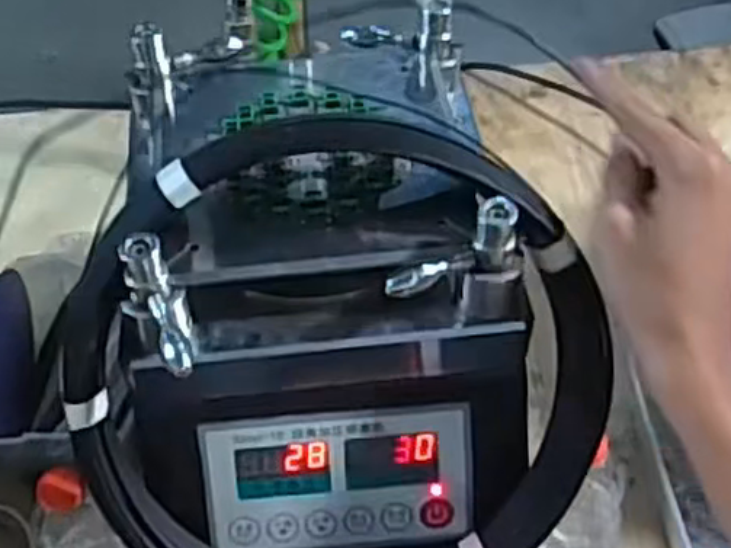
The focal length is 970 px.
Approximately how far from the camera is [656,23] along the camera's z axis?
228.8cm

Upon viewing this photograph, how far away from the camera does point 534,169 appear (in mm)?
907

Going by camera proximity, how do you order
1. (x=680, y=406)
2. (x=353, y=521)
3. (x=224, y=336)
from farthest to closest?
(x=353, y=521) > (x=224, y=336) > (x=680, y=406)

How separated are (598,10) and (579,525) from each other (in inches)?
75.39

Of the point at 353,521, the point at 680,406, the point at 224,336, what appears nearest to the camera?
the point at 680,406

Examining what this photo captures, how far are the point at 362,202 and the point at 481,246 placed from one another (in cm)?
7.1

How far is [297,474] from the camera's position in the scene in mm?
544

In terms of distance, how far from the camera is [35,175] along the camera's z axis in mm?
907

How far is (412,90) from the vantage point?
1.889 feet

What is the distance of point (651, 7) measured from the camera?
231.5cm

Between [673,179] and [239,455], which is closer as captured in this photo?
[673,179]

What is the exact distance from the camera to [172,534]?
51.6cm

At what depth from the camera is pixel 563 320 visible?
0.524 metres

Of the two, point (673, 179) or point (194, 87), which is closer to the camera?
point (673, 179)

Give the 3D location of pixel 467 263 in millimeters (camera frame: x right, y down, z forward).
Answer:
(50, -5, 483)

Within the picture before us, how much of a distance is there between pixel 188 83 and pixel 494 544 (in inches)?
12.79

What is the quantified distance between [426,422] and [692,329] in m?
0.165

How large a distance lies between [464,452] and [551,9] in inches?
71.40

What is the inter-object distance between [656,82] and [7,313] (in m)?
0.667

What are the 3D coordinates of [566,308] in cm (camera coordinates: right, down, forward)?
(10.6, 1.9, 52.2)

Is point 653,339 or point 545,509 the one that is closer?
point 653,339

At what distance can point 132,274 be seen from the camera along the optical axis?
46.8 cm

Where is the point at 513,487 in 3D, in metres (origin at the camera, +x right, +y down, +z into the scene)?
(0.084, 0.121, 0.552)
